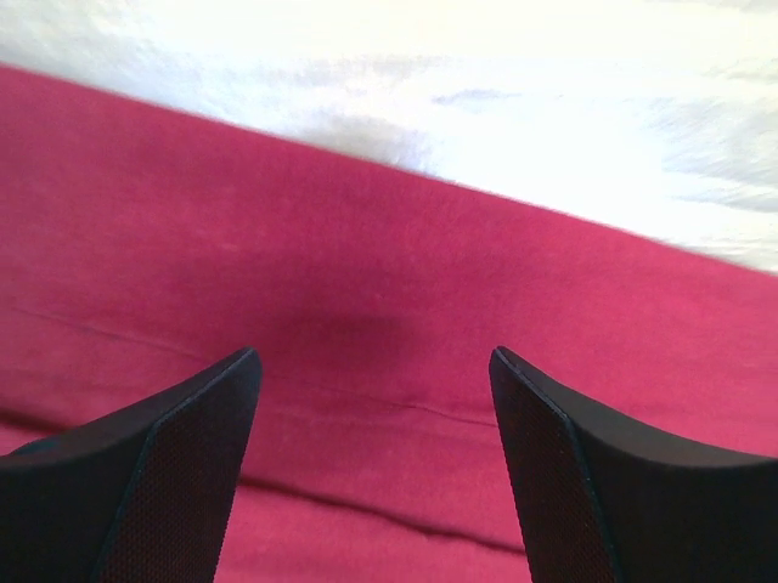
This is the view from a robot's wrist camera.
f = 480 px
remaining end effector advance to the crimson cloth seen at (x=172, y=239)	3.8 cm
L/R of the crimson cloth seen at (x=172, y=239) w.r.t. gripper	left
